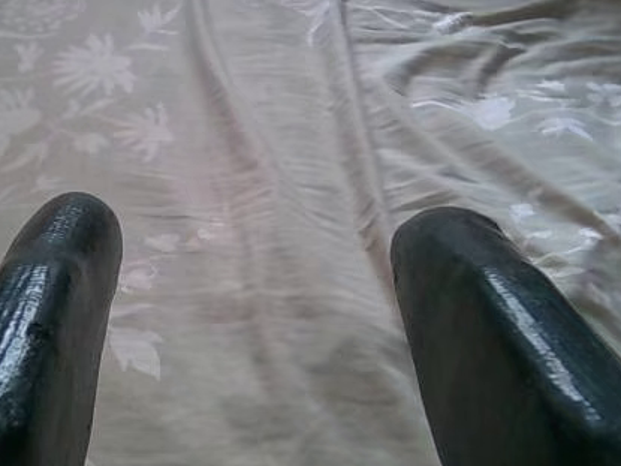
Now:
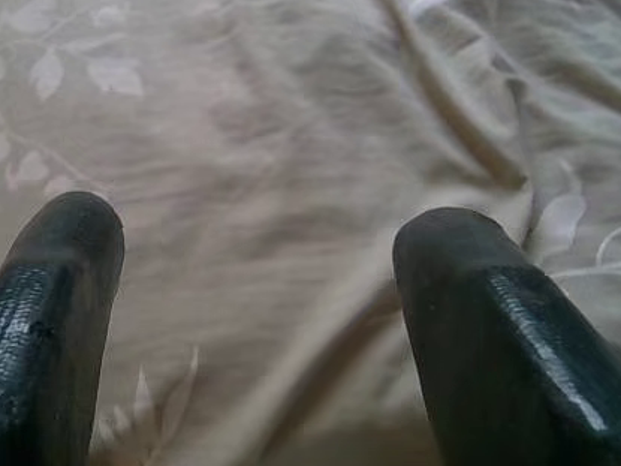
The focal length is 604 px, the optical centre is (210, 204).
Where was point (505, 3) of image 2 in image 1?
hidden
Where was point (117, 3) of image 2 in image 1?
[145, 271]
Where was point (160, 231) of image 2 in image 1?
out of view
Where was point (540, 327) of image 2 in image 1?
on the gripper
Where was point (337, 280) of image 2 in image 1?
out of view
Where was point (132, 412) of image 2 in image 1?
out of view
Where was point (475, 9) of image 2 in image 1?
hidden
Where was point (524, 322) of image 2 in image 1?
on the gripper
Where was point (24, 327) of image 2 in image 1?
on the gripper
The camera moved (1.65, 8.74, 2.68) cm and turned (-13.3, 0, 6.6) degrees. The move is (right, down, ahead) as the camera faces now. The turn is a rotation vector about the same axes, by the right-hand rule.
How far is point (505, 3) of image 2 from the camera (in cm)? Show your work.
Same point in image 1: hidden, so can't triangulate
Estimated depth ≈ 37.5 cm
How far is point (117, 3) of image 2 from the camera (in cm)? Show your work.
Same point in image 1: (145, 271)
Lens distortion: small
With the camera's turn undone = (145, 271) rotated by (13.3, 0, -6.6) degrees = (145, 138)
Shift in y = 138 - 3 = 135 px
Pixels from centre = 138 - 204 = -66 px
Depth = (focal length · move down - pixels from centre · move ahead) / shift = (604 · 8.74 - (-66) · 2.68) / 135 = (5278.96 - (-176.88)) / 135 = 5455.84 / 135 = 40.4 cm
